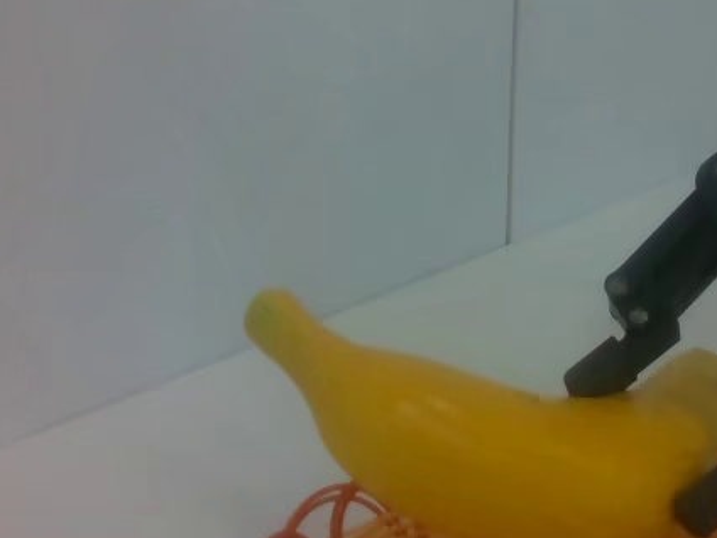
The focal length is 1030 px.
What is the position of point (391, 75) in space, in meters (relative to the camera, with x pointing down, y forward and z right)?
(-0.106, 0.563, 0.018)

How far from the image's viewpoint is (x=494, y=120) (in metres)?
0.65

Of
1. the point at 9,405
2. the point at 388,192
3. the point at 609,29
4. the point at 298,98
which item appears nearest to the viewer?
the point at 9,405

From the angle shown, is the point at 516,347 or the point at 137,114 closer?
the point at 137,114

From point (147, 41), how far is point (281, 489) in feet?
0.65

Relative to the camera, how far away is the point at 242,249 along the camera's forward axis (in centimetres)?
51.6

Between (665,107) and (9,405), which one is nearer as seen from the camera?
(9,405)

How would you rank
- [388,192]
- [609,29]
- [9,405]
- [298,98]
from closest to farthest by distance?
[9,405] → [298,98] → [388,192] → [609,29]

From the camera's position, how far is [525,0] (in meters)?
0.64

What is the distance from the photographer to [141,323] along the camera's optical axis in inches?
18.94

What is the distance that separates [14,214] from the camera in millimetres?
420

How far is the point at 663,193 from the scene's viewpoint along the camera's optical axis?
816 mm

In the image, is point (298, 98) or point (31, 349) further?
point (298, 98)

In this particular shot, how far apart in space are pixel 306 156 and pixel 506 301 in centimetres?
15.2

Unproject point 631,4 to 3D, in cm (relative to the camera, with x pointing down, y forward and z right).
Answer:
(-18.7, 72.7, 19.2)

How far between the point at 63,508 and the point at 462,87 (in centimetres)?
33.9

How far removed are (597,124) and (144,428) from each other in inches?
16.58

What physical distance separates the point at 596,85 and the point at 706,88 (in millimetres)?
173

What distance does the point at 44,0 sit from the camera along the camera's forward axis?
405 millimetres

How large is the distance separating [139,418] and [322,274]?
140 millimetres

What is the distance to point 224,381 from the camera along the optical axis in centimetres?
50.3

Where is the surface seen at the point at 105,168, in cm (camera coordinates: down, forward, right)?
(-4.3, 44.5, -10.9)

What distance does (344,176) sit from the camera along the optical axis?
55.6cm
